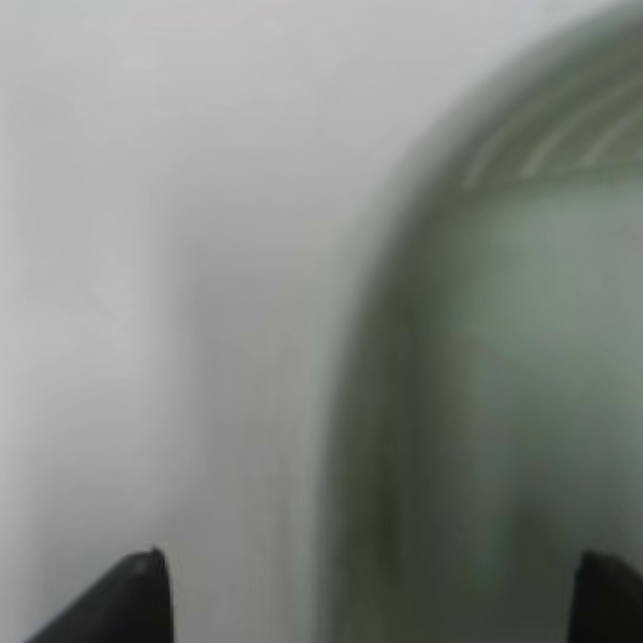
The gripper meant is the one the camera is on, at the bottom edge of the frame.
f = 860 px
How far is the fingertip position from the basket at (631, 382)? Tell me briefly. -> Around 6.4 cm to the basket at (631, 382).
